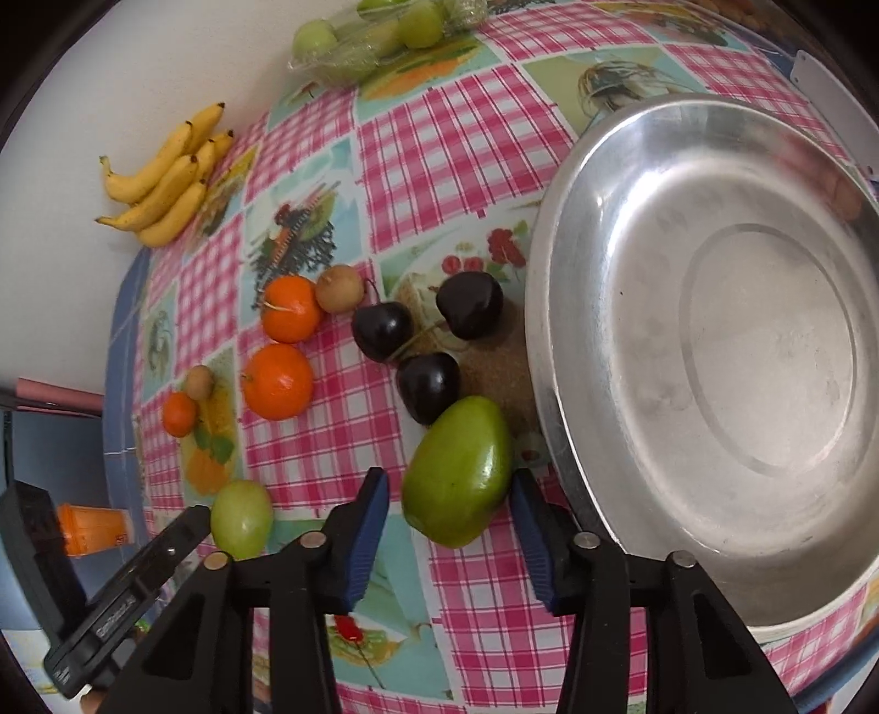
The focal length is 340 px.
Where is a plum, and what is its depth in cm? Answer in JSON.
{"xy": [427, 384], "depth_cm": 12.4}
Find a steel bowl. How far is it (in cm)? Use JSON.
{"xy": [554, 350], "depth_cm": 9.9}
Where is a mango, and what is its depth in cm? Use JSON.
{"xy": [457, 469], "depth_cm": 10.6}
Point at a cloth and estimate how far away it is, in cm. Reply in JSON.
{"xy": [439, 137], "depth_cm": 16.2}
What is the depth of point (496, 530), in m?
0.13
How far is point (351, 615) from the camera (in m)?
0.15
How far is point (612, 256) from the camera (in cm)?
11.9
